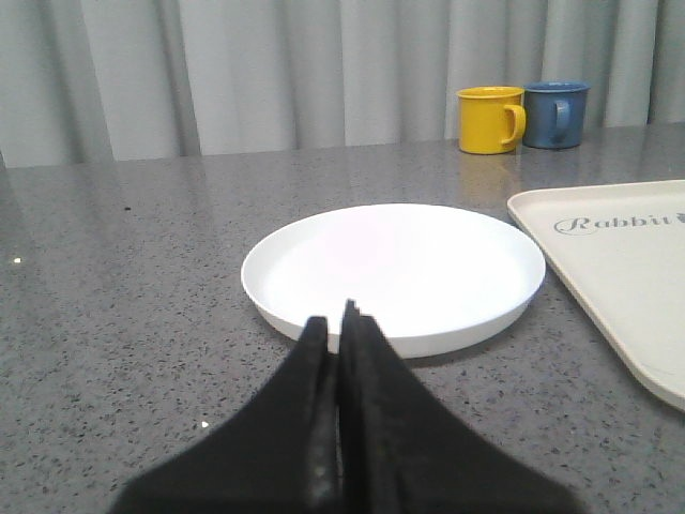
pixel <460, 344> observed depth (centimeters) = 25.8
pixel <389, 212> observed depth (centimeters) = 41.5
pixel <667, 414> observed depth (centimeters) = 21.3
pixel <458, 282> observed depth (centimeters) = 33.0
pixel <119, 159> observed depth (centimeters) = 72.4
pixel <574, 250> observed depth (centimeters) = 35.5
